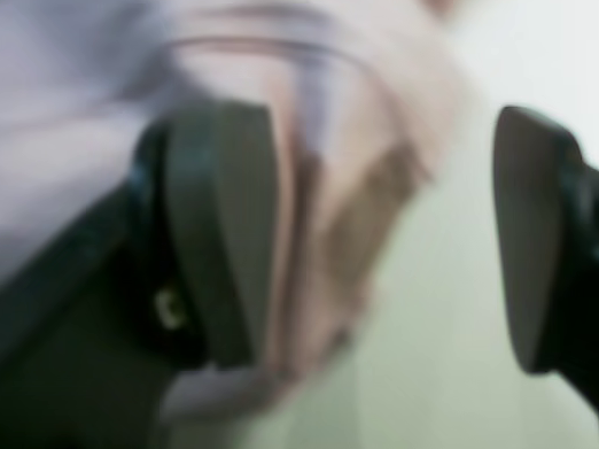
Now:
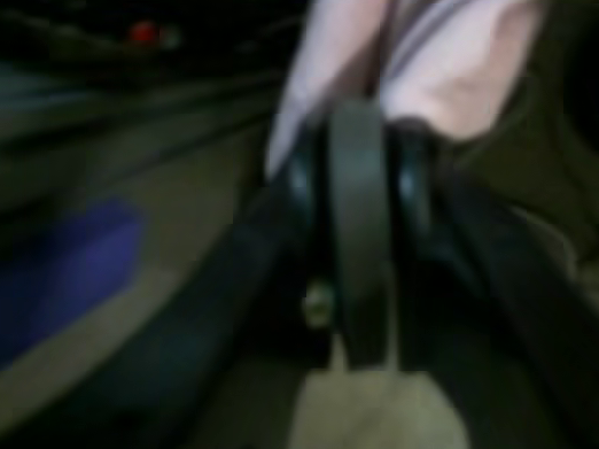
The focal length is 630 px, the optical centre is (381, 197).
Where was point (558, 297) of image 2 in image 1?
on the gripper
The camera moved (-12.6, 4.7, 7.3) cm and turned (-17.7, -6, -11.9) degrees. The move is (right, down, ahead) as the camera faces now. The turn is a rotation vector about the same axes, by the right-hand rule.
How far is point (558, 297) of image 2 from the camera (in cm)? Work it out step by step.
In image 1: it moves with the camera, so can't triangulate
Depth by eye: about 7.2 cm
